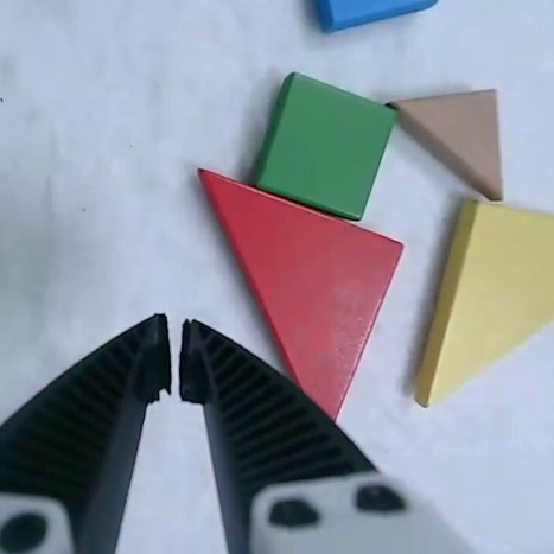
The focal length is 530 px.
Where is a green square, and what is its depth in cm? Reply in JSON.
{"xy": [325, 145], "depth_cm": 16.1}
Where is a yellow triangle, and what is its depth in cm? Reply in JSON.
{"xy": [497, 282], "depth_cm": 17.4}
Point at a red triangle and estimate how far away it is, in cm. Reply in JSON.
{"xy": [313, 275], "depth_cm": 16.5}
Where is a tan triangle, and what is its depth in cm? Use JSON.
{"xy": [462, 127], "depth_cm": 16.7}
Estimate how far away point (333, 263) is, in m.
0.165
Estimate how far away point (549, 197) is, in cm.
18.2
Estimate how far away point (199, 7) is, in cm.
16.5
